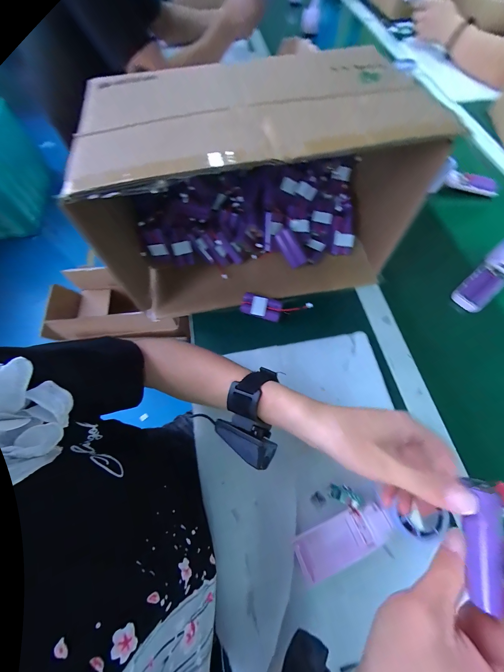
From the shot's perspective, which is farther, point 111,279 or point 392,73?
point 111,279

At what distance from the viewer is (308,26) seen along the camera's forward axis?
0.950 meters

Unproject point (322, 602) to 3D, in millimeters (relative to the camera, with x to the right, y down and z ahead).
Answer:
(74, 278, 263)

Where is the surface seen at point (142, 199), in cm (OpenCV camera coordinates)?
(-16.7, -20.9, 38.5)

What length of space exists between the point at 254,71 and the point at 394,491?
662 millimetres

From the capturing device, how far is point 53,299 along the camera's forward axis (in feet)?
3.209

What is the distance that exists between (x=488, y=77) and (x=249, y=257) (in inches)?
40.22

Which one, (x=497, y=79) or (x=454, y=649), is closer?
(x=454, y=649)

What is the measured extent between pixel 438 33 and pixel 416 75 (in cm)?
32.6

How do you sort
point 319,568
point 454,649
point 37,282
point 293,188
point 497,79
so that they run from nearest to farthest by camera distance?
1. point 454,649
2. point 319,568
3. point 293,188
4. point 497,79
5. point 37,282

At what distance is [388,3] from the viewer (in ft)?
3.095

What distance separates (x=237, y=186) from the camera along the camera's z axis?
0.443m

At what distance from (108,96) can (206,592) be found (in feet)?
2.172

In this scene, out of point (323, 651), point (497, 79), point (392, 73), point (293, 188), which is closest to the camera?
point (323, 651)

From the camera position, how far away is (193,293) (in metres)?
0.448

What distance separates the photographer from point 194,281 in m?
0.456

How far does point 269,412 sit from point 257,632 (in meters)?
0.232

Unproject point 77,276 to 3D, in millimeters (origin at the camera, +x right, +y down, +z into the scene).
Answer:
(-628, -215, 905)

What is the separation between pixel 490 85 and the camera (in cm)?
78.6

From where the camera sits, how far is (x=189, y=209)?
441 mm

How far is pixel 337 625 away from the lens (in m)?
0.250

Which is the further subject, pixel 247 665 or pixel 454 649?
pixel 247 665

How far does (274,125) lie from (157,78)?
0.660 feet
